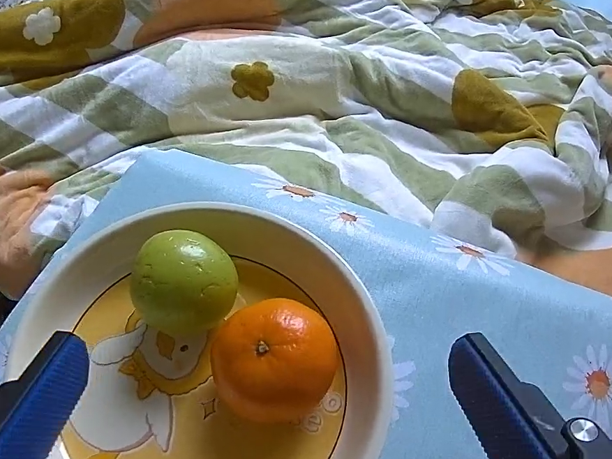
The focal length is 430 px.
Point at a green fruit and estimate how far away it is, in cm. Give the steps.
Position in the image: (185, 280)
Edge pixels: (134, 264), (234, 302)
Size in the image = √((234 - 134)² + (302 - 264)²) = 107 px
Actual size ≈ 5.3 cm
Distance = focal length × actual size / size in the image = 430 × 5.3 / 107 = 21.3 cm
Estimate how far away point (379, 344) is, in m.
0.187
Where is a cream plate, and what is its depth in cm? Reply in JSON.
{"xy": [352, 418], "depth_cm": 18.5}
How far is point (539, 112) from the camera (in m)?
0.573
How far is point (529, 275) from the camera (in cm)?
24.2
